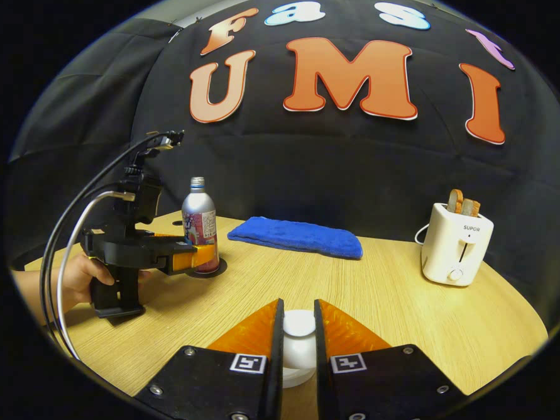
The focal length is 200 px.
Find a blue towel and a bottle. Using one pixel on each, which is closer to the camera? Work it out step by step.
Blue towel: at (279, 234), depth ≈ 56.6 cm
Bottle: at (198, 210), depth ≈ 31.7 cm
Comparison: 31.7 < 56.6
Answer: bottle
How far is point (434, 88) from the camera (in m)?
0.359
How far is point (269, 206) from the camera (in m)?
0.700
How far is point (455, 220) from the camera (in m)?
0.302
